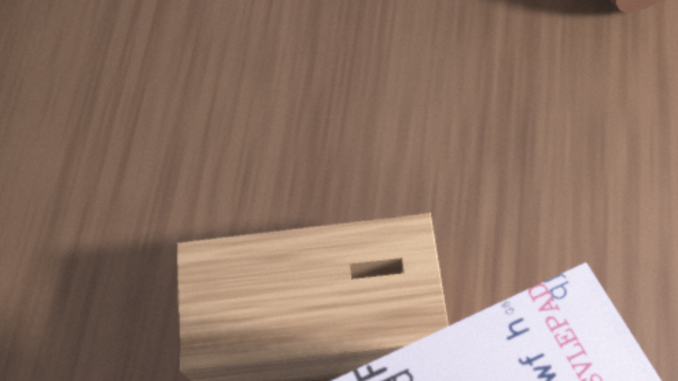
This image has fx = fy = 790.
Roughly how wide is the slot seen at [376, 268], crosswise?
~0.5 cm.
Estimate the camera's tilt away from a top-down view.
~25 deg.
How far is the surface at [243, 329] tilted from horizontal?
~0 deg.
